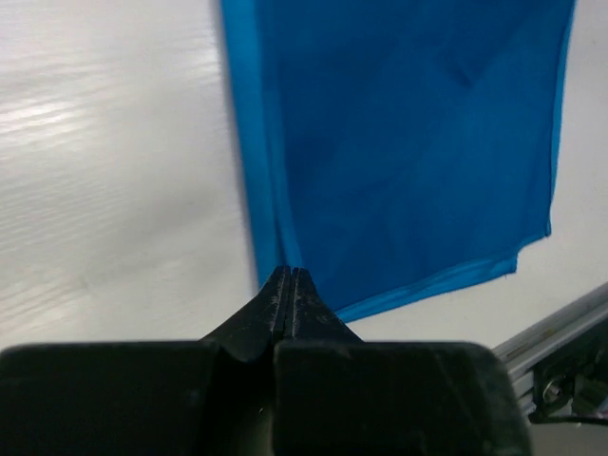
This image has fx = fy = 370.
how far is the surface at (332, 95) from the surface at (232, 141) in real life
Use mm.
about 62 mm
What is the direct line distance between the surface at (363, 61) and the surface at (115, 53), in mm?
about 127 mm
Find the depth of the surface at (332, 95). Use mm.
about 207 mm
